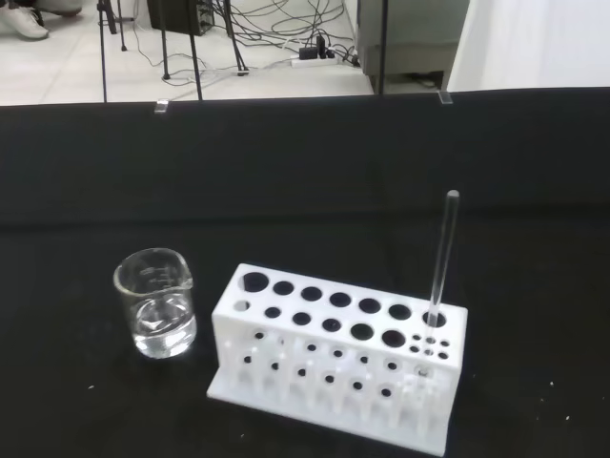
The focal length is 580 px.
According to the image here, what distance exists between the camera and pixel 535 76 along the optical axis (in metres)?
1.548

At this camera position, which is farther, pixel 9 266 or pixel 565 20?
pixel 565 20

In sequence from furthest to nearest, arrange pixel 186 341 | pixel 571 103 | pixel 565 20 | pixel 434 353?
pixel 565 20 → pixel 571 103 → pixel 186 341 → pixel 434 353

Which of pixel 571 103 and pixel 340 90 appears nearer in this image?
pixel 571 103

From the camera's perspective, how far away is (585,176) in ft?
2.795

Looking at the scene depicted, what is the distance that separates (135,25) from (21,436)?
3.004 metres

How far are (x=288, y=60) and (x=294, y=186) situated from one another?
2154 mm

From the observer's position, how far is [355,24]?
2.771 metres

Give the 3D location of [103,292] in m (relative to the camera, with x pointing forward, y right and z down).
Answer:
(0.683, -0.238, 0.073)

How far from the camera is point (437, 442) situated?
1.740 ft

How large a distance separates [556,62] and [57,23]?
2767 millimetres

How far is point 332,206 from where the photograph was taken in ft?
2.637

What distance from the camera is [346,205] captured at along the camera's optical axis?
80.5cm

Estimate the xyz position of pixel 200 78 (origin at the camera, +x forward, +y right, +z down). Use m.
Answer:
(2.714, -0.497, -0.703)

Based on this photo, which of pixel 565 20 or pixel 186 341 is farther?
pixel 565 20

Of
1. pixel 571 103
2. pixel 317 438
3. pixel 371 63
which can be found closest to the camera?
pixel 317 438

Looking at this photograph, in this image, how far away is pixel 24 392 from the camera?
1.906 feet

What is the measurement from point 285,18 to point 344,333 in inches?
118.83

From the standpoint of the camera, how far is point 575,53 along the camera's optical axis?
1.394 meters

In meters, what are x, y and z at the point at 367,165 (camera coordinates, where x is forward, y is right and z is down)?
(0.879, 0.090, -0.097)

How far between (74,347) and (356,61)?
2.440 metres

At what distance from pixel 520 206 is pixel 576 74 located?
766 millimetres

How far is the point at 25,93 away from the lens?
2.624 m
